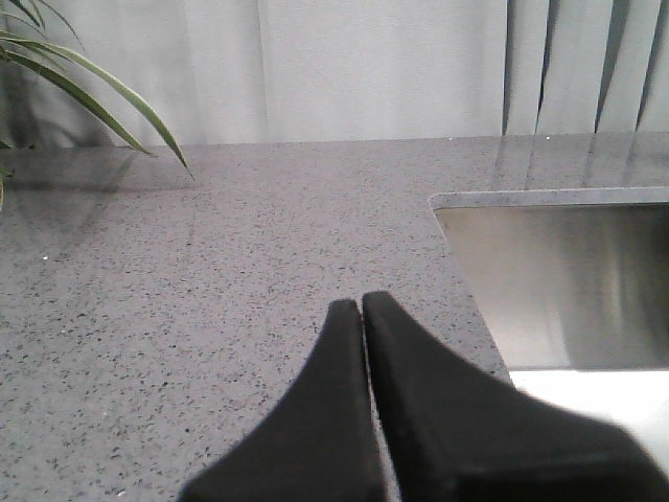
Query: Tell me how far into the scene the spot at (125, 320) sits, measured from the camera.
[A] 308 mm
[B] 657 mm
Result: A
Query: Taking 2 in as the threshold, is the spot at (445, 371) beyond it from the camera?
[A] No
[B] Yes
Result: B
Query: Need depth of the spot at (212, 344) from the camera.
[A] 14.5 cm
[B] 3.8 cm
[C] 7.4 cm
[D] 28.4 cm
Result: D
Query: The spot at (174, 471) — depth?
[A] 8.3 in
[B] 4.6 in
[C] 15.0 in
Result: A
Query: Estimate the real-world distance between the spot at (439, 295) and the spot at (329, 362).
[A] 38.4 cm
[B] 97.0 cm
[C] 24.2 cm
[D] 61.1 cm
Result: C
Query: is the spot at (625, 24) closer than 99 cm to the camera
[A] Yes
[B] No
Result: A
